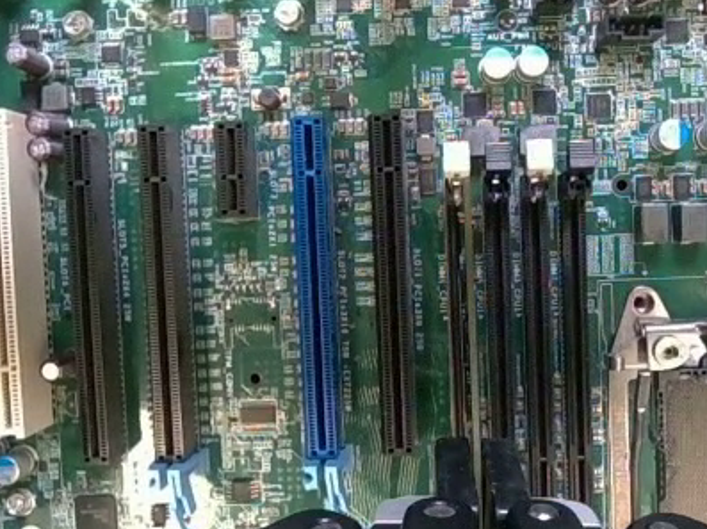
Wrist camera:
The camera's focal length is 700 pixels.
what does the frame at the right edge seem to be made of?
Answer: silvery metal
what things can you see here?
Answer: a green circuit board with black, blue and cream slots, small round capacitors, part of a metal socket frame, and black gripper fingertips at the bottom.
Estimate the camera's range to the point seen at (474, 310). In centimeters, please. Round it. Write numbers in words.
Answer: Nineteen centimetres
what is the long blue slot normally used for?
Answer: plugging in an expansion card
